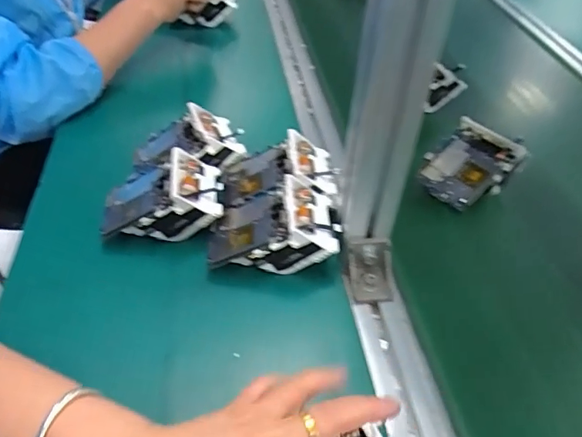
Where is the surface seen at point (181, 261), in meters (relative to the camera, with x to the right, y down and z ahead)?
(-0.100, 0.039, 0.426)

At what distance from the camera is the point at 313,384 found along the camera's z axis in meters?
0.291

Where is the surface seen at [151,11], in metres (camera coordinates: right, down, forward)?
(-0.185, -0.275, 0.627)

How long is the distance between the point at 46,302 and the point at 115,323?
0.077 m

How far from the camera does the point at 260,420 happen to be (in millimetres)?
262

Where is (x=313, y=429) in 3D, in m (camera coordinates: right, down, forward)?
(0.012, 0.115, 0.254)

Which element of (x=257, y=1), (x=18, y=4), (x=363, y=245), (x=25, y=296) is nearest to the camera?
(x=363, y=245)

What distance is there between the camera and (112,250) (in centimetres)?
44.9

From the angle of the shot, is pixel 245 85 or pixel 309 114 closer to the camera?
pixel 309 114

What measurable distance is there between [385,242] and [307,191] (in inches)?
3.47

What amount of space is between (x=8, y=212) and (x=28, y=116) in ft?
1.195

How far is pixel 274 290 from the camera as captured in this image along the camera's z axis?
0.419 meters

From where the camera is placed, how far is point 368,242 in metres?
0.410

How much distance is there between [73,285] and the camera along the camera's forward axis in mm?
453

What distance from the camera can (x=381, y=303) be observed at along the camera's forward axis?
1.344ft

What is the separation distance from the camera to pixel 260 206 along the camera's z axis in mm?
438

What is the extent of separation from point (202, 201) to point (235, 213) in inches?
1.30

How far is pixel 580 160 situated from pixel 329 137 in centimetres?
33.5

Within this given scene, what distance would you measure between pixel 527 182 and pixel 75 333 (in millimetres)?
613

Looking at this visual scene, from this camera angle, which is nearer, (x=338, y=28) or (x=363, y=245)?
(x=363, y=245)

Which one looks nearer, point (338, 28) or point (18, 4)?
point (18, 4)

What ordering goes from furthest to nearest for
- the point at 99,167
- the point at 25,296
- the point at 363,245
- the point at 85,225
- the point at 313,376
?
the point at 99,167
the point at 85,225
the point at 25,296
the point at 363,245
the point at 313,376

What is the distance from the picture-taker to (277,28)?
34.96 inches
